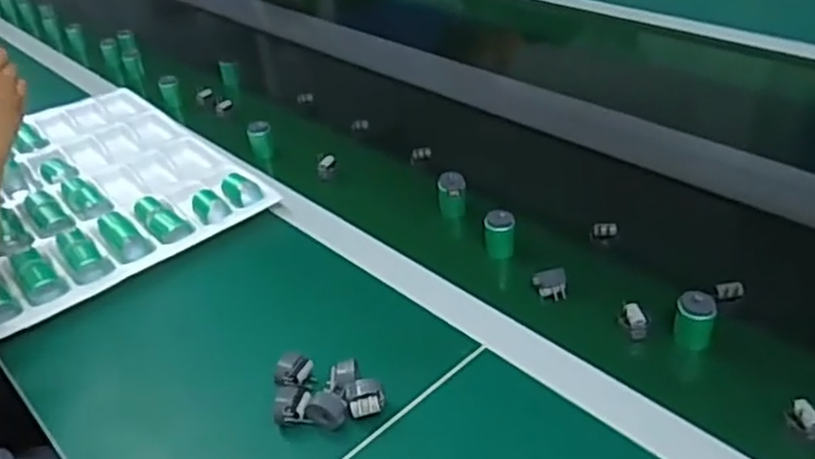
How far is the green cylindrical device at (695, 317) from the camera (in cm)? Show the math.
Opposite edges: (695, 290), (695, 351)
Actual size ≈ 5.0 cm
Size in the image = 351 - 290 = 61 px
Focal length ≈ 710 px
Depth = focal length * actual size / size in the image = 710 * 5.0 / 61 = 58.2 cm
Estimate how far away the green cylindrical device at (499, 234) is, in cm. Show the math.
Opposite edges: (499, 209), (499, 260)
Actual size ≈ 5.0 cm
Size in the image = 260 - 209 = 51 px
Depth = focal length * actual size / size in the image = 710 * 5.0 / 51 = 69.6 cm
